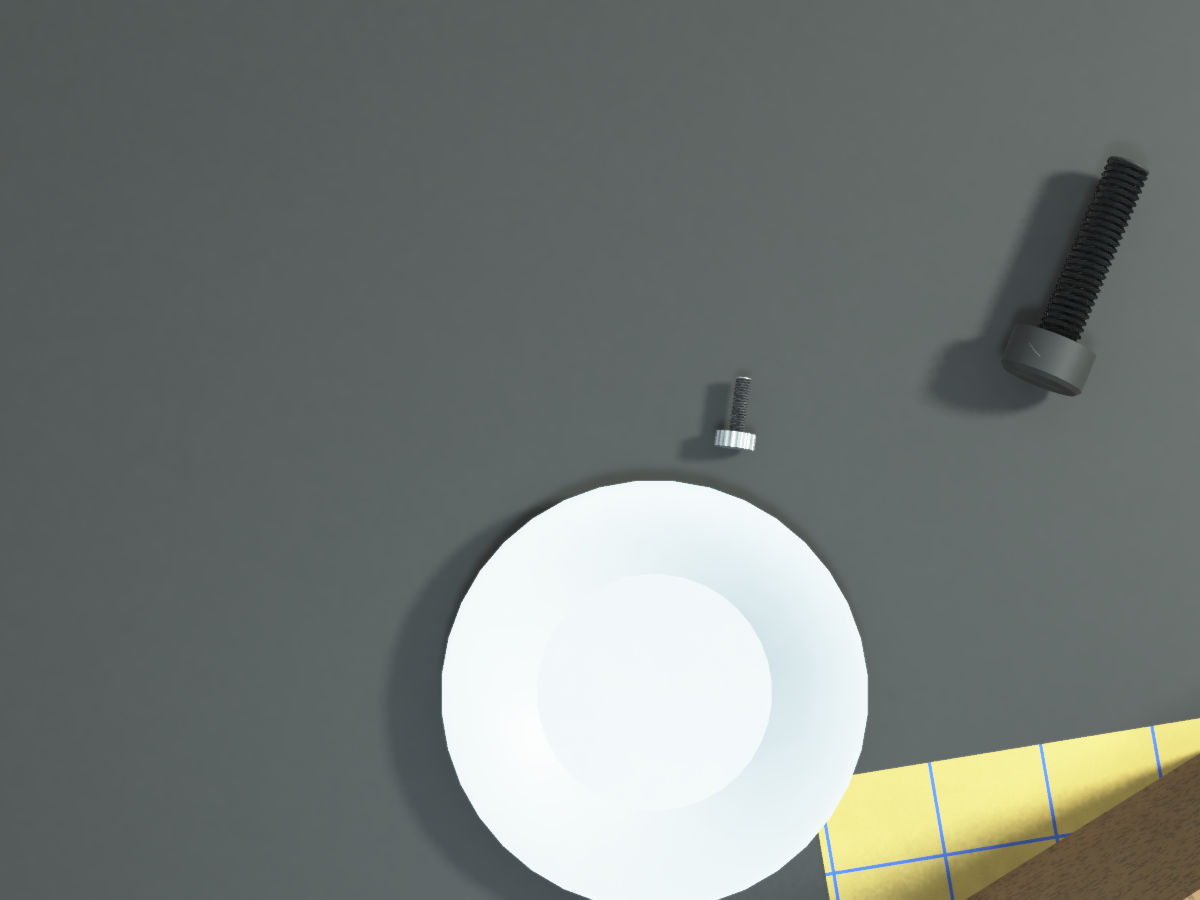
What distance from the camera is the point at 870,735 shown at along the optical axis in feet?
2.719

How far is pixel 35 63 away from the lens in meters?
0.847

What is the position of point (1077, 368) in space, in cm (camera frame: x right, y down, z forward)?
(16.6, -2.8, 80.8)

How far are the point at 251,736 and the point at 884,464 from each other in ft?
0.811

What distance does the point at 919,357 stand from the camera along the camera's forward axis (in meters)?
0.836

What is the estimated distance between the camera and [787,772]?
0.817 metres

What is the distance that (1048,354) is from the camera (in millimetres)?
805

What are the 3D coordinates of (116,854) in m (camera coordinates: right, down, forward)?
(-0.173, 0.145, 0.830)

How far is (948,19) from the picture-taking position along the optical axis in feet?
2.766

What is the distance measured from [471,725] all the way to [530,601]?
0.048 m

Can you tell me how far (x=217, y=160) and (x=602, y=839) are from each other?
28.1 centimetres

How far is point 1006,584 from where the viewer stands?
831 millimetres

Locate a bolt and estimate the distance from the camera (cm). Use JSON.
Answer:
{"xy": [738, 418], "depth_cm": 82.6}

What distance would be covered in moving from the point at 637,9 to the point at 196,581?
0.858ft

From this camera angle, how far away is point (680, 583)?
828 millimetres
